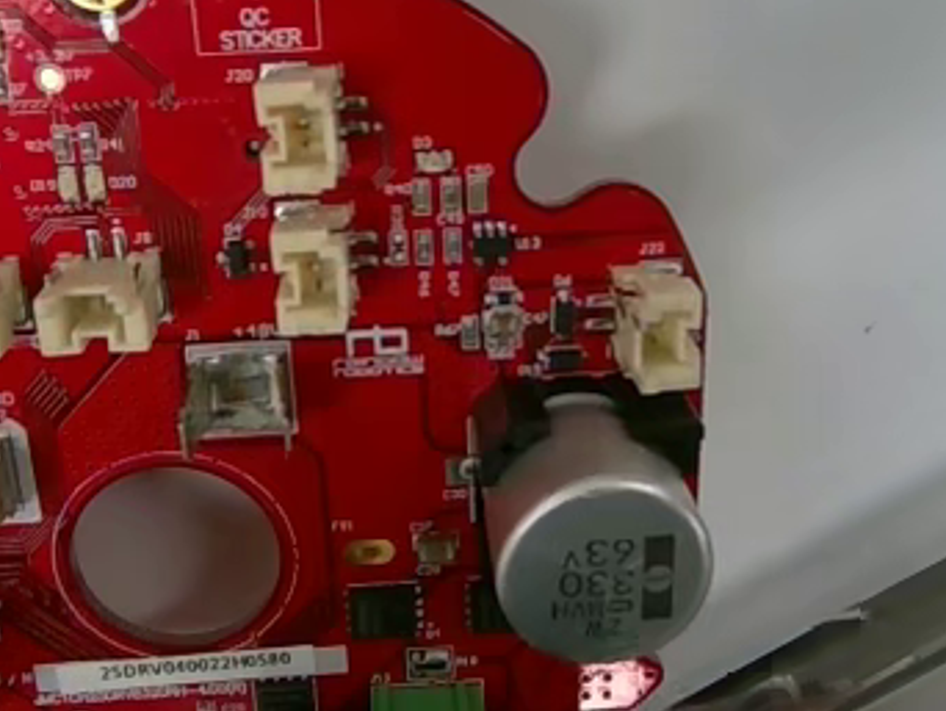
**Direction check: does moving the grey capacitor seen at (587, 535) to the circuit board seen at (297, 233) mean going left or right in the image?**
left

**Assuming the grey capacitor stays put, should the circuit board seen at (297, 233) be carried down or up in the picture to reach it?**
down

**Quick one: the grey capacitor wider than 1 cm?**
yes

